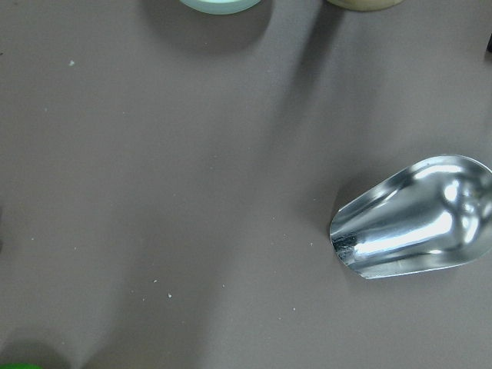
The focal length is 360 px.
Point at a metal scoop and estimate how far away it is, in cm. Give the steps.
Position in the image: (424, 221)
Endpoints: (405, 168), (421, 271)
Apparent span = √((421 - 405)² + (271 - 168)²) = 104 px
Actual span ≈ 9.6 cm
Distance from the camera = focal length × actual span / apparent span = 360 × 9.6 / 104 = 33.2 cm
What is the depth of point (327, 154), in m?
0.35
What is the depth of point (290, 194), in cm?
34.5
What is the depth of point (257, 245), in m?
0.34
